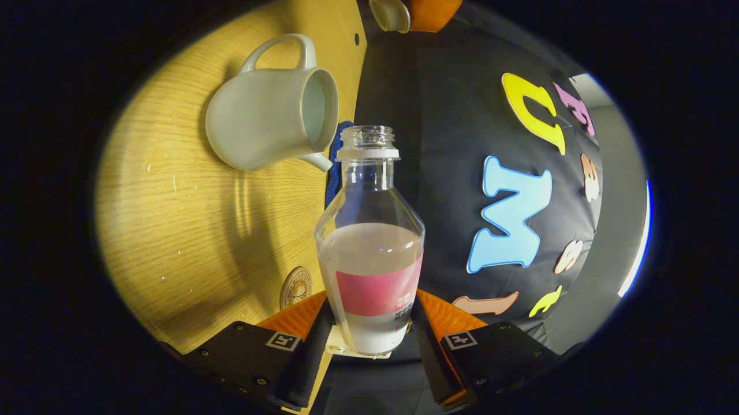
1. Need to know the nearer one: the bottle at column 370, row 241 or the spot at pixel column 446, row 90.
the bottle at column 370, row 241
2. I need to know which is nearer the camera, the lidless teapot at column 271, row 118 or the spot at pixel column 474, row 230.
the lidless teapot at column 271, row 118
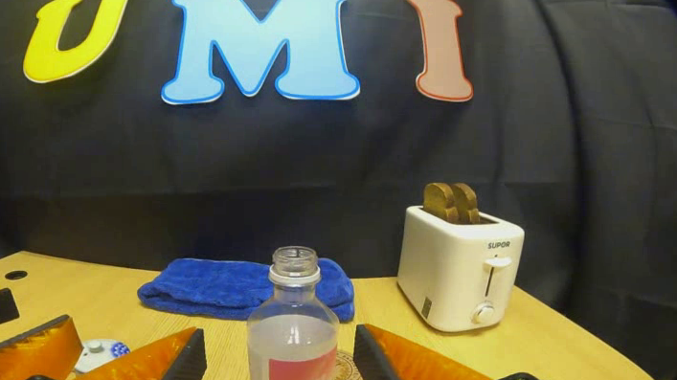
3. Need to know the nearer one: the coaster at column 345, row 373 or the blue towel at column 244, row 288.
the coaster
4. I need to know which is nearer the camera, the white toaster at column 460, row 270 or the spot at pixel column 169, row 205.
the white toaster at column 460, row 270
